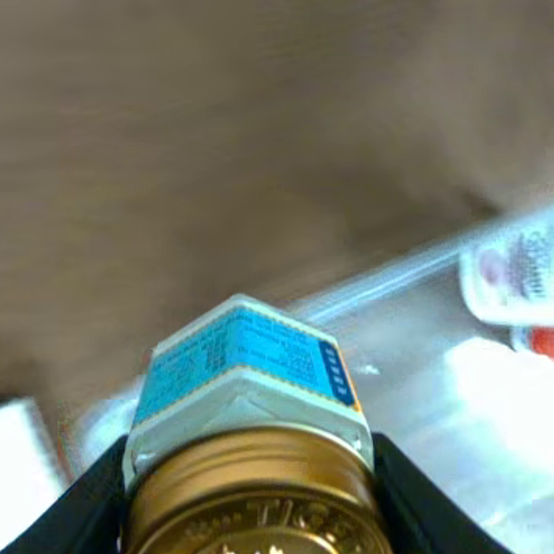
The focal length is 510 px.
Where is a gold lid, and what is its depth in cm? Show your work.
Position in the image: (259, 497)
Edge pixels: (134, 494), (370, 494)
Size in pixels = 370 − 134 = 236 px
Physical size ≈ 3.4 cm
Depth = focal length × physical size / size in pixels = 510 × 3.4 / 236 = 7.3 cm
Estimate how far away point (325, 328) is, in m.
0.332
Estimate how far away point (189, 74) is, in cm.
31.9
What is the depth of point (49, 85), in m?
0.306
